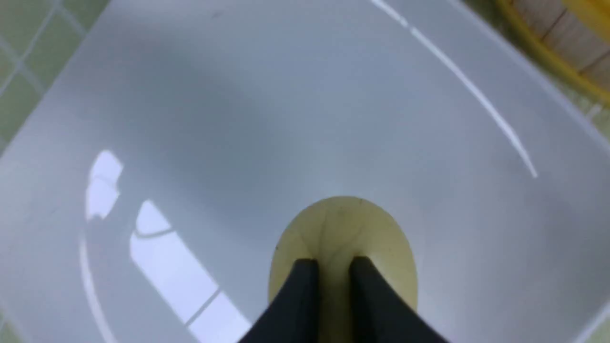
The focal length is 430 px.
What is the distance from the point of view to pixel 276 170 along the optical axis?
0.213 m

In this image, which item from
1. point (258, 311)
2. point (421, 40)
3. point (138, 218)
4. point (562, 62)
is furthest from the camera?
point (138, 218)

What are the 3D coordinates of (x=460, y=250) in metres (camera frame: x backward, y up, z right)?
(-0.187, -0.031, 0.063)

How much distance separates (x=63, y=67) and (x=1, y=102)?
57mm

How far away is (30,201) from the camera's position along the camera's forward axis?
0.260 meters

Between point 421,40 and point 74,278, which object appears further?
point 74,278

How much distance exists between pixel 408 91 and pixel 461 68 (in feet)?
0.077

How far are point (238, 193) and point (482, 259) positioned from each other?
4.66 inches

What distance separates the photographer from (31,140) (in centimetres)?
26.0

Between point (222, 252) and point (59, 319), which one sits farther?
point (59, 319)

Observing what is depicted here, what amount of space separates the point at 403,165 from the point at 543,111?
0.059 meters

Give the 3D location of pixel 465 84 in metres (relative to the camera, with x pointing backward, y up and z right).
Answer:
(-0.184, 0.040, 0.064)

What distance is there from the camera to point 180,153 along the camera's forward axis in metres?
0.230

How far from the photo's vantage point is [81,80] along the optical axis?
250 millimetres

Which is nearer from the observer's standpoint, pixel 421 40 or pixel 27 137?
pixel 421 40

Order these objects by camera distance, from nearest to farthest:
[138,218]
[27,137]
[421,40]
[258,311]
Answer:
[421,40] < [258,311] < [138,218] < [27,137]

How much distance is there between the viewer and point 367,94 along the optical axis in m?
0.199

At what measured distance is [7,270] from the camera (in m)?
0.263

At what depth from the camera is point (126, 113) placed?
0.241 meters

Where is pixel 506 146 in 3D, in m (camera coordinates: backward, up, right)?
(-0.179, 0.014, 0.079)

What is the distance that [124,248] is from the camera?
0.240m

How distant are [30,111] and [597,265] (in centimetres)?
32.0

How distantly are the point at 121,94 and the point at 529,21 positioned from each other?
20.5 centimetres
